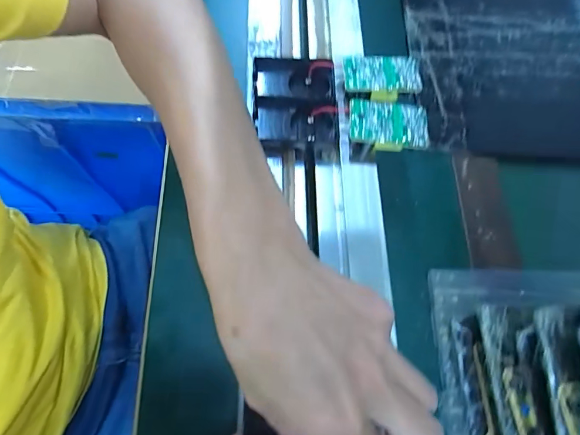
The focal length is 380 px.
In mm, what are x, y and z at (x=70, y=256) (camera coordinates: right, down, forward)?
(-261, 47, 453)

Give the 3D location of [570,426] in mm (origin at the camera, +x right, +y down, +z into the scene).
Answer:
(158, 118, 215)

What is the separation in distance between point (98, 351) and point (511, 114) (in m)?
0.528

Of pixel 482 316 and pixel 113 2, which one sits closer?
pixel 113 2

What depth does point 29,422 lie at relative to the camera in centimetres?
36.4

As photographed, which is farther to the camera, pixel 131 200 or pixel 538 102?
pixel 131 200

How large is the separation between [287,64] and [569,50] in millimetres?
353

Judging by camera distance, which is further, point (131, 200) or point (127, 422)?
point (131, 200)

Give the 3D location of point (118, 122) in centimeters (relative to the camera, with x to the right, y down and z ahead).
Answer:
(-19.7, -10.9, 43.8)

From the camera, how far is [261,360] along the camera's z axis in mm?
179

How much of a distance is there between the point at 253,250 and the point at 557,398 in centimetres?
19.8

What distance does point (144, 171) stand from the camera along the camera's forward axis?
564mm

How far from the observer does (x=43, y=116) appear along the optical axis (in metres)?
0.423

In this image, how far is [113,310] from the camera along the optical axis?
0.478 m

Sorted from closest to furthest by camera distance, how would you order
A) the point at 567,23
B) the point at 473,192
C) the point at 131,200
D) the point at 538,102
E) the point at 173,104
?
the point at 173,104, the point at 473,192, the point at 538,102, the point at 567,23, the point at 131,200

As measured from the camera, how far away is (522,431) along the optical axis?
0.861ft

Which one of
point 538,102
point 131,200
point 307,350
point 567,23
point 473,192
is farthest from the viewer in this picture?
point 131,200

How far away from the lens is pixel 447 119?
40.8cm

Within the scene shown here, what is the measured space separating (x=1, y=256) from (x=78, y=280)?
88 mm

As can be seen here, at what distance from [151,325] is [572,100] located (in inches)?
19.76

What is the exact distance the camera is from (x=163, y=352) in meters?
0.332

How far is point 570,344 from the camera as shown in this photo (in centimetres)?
23.5

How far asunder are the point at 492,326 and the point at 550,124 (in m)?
0.257
